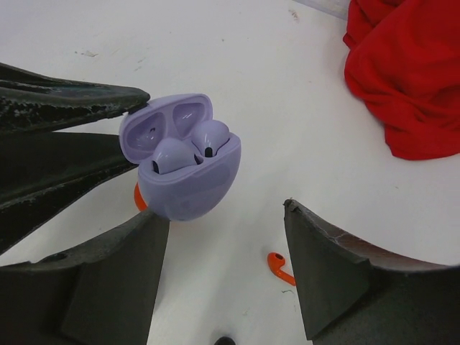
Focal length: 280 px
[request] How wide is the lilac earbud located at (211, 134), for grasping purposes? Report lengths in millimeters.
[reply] About 15mm.
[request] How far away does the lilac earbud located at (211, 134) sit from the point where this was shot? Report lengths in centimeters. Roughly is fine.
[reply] About 11cm.
